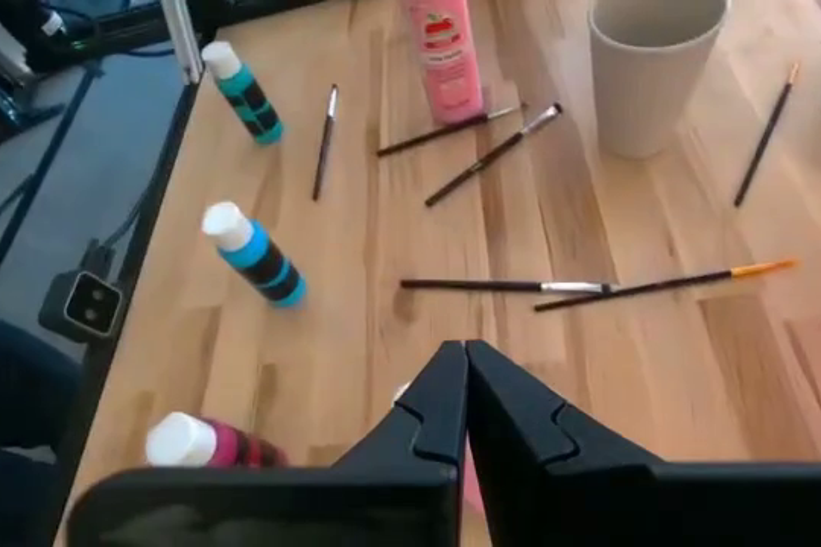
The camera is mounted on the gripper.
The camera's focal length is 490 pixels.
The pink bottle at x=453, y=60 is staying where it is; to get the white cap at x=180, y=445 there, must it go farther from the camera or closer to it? Farther
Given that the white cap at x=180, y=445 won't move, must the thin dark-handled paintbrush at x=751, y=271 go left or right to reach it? Left
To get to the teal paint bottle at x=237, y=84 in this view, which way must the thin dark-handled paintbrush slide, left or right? Left
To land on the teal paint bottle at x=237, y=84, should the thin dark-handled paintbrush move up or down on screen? Up
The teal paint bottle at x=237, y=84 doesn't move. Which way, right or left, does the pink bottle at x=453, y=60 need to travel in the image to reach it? Left
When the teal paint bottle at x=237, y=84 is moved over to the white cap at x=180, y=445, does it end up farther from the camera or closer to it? Closer
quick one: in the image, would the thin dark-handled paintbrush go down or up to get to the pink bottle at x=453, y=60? Up
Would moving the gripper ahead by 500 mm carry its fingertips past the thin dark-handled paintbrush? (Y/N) Y
